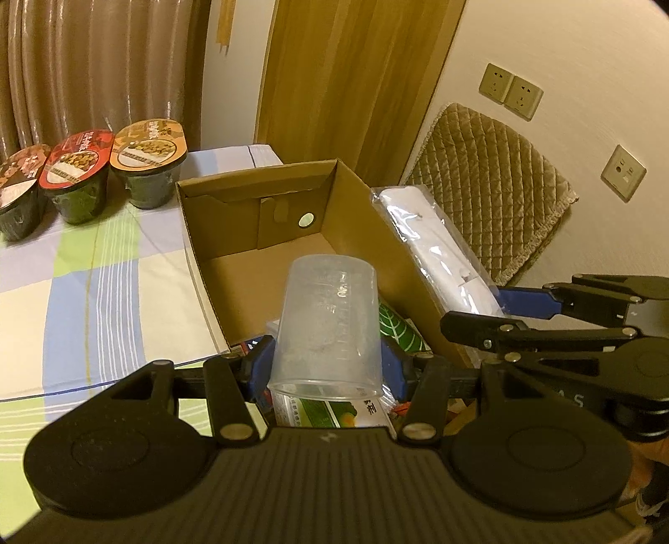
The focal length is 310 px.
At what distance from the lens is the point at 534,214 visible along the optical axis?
1.829 feet

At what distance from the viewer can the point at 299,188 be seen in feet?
1.29

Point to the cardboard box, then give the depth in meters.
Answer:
[251, 205], 0.372 meters

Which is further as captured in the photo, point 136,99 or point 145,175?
point 136,99

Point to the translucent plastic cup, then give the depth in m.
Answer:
[328, 324], 0.140 m

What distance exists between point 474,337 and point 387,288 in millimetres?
227

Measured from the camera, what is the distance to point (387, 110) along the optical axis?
75.2cm

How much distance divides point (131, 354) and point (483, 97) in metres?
0.88

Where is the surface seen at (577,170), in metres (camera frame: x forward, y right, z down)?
(0.493, 0.534, -0.207)

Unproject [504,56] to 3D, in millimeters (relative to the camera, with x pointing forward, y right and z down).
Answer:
(546, 428, -513)

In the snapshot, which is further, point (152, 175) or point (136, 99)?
point (136, 99)

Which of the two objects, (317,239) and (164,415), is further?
(317,239)

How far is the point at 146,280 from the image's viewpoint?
0.36 meters

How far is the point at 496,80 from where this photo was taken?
0.59 meters

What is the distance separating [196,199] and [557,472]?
14.28 inches

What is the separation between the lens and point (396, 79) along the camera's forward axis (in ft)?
2.26

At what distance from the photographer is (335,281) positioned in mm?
154

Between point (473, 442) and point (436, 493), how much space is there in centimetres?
1.6

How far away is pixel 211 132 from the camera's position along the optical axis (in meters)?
1.05
